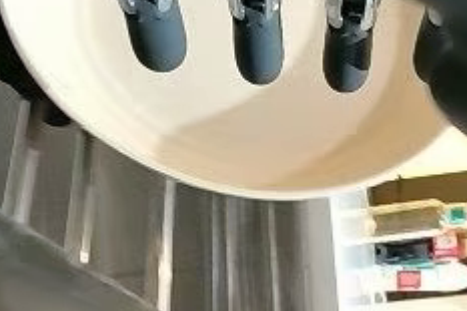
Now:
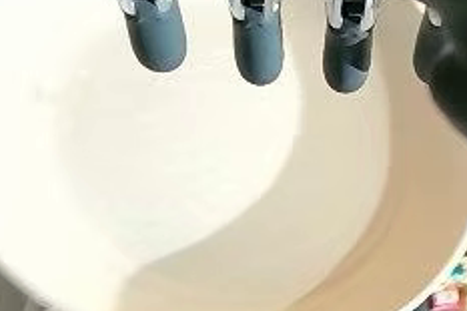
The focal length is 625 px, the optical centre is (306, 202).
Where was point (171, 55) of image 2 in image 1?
on the gripper
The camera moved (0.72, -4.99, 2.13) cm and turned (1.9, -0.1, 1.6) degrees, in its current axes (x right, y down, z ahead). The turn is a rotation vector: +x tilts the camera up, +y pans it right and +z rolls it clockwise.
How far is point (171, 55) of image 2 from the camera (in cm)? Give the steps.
In image 1: it moves with the camera, so can't triangulate
Depth ≈ 17.6 cm
